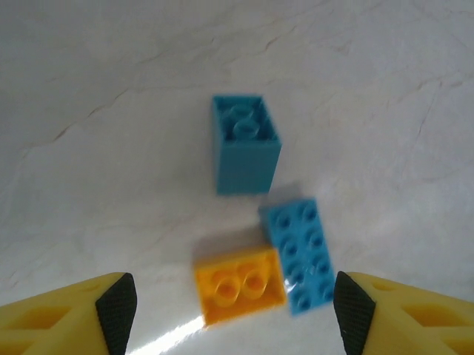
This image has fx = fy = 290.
Please check if the fingers are aligned to the blue brick at column 247, row 144 within 1 centimetre. Write 1 for yes and 0 for no.
Answer: 0
Estimate how far from the lens the blue brick at column 247, row 144 is. Round it.
Answer: Around 14 centimetres.
